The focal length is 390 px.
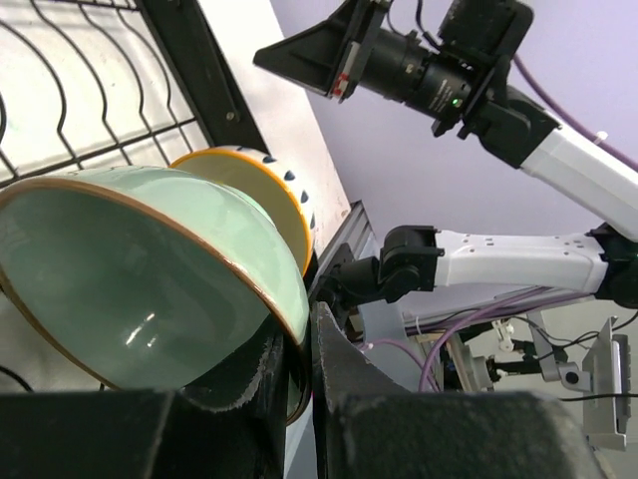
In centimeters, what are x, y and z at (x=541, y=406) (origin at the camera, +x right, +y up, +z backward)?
(1.9, -1.4, -3.3)

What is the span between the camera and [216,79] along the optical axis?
31.7 centimetres

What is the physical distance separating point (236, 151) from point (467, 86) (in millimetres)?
250

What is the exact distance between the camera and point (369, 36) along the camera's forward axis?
13.43 inches

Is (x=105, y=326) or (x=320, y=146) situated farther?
(x=320, y=146)

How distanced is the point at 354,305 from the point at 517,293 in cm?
38.6

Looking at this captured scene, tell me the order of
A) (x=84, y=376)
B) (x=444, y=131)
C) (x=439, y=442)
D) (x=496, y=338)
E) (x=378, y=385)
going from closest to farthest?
(x=439, y=442) → (x=378, y=385) → (x=84, y=376) → (x=444, y=131) → (x=496, y=338)

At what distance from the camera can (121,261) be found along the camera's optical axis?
0.17 meters

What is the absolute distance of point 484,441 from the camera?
0.03 metres

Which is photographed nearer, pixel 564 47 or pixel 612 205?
pixel 612 205

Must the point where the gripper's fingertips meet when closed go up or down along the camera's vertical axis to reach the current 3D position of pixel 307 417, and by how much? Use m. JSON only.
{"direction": "down", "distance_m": 0.154}

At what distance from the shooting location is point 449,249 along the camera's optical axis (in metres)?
0.47

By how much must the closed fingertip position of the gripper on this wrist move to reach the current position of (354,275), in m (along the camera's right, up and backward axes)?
(0.047, -0.021, -0.381)

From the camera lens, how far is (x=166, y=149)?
30.8cm

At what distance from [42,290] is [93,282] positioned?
18 mm

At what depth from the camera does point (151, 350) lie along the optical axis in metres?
0.18

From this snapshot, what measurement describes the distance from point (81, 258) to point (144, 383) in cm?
6.1

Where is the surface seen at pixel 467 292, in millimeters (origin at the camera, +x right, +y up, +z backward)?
(302, -107, -828)

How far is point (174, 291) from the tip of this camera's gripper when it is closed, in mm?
72

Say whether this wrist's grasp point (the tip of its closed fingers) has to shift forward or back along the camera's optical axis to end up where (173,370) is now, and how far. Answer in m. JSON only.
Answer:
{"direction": "forward", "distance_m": 0.030}

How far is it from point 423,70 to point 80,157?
296 mm

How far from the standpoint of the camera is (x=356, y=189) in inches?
32.15

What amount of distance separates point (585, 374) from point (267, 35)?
862 mm

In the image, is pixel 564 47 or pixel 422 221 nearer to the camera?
pixel 564 47

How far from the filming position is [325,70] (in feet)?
1.22

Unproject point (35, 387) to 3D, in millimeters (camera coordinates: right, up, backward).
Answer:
(-130, -65, -172)

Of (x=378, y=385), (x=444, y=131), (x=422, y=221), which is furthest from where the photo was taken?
(x=422, y=221)
